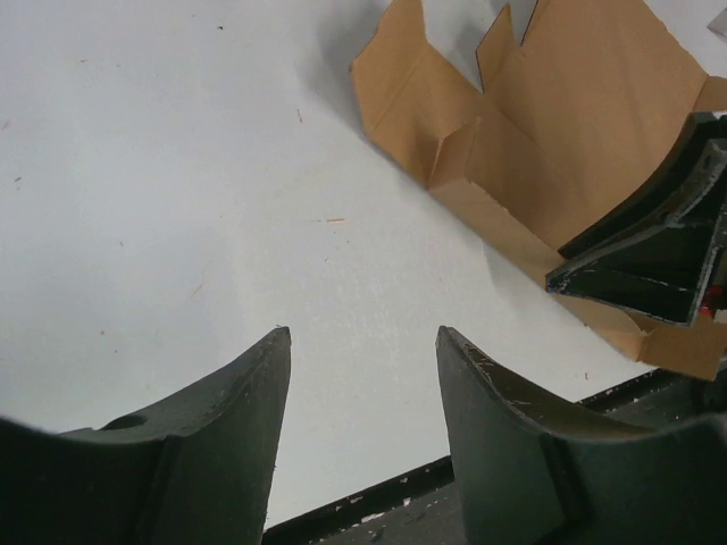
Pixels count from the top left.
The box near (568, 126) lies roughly 28.7 centimetres from the fingertips.
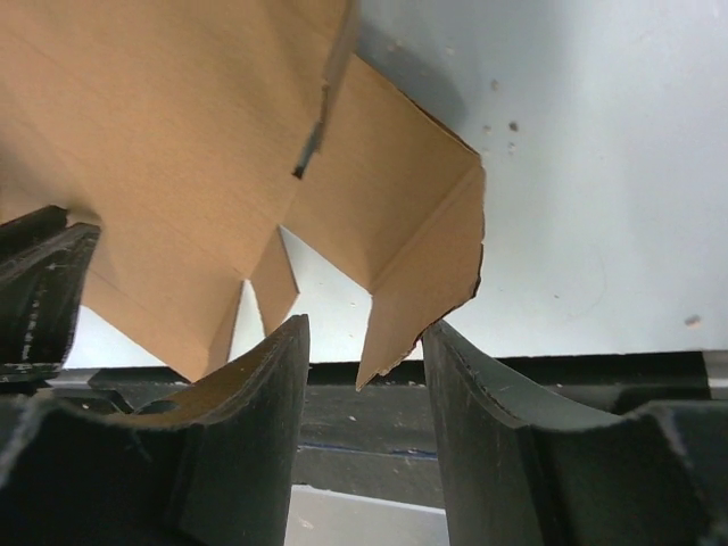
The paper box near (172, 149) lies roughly 13.1 centimetres from the fingertips.
